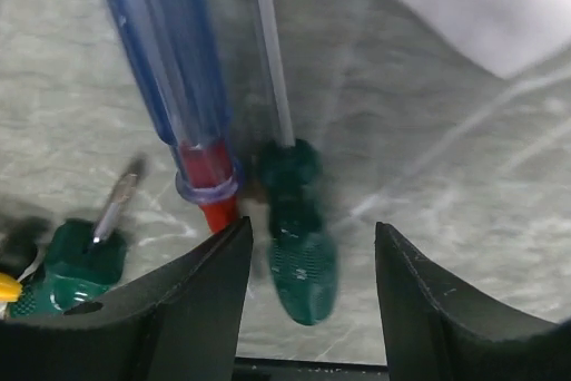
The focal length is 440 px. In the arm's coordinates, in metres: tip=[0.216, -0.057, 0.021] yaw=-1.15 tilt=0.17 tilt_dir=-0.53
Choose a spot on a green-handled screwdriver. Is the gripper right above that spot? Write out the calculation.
Green-handled screwdriver: pixel (303, 251)
Spot straight below the gripper: (312, 230)
Error right in the image ≈ -0.004 m
Error up in the image ≈ -0.007 m
Image right, in the arm's axes = (cos(yaw), sin(yaw)) = (cos(-1.15), sin(-1.15)) = (0.408, -0.913)
Image up, in the arm's axes = (-sin(yaw), cos(yaw)) = (0.913, 0.408)
Move = error right × image right + error up × image up = -0.004 × (0.408, -0.913) + (-0.007) × (0.913, 0.408) = (-0.008, 0.001) m
Goal = tip + move = (0.216, -0.057) + (-0.008, 0.001) = (0.208, -0.056) m
Distance to move = √((-0.008)² + 0.001²) = 0.008 m
Lined up (within 0.02 m)? 0.008 < 0.02, so yes
